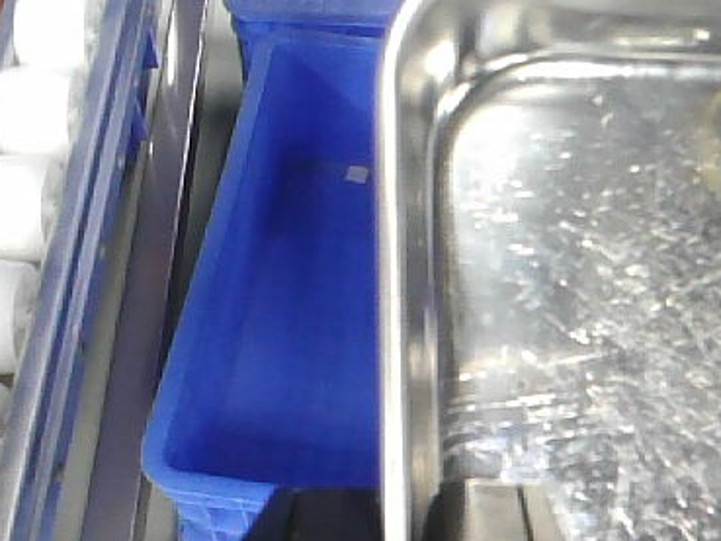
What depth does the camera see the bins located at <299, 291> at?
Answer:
Roughly 835 millimeters.
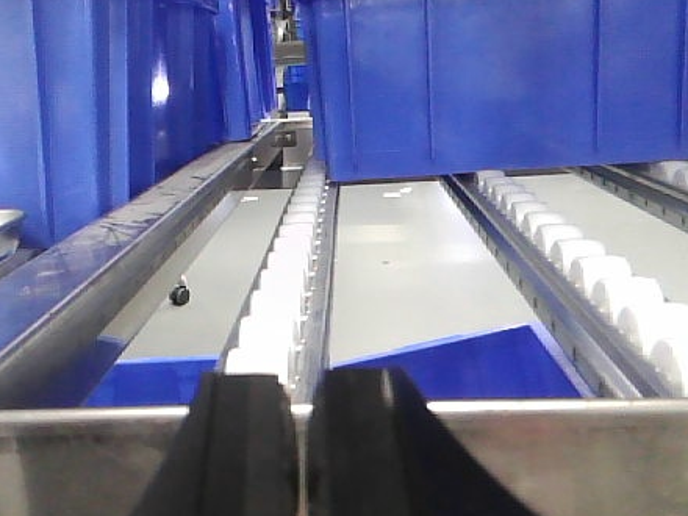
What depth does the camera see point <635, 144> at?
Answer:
Roughly 679 millimeters.
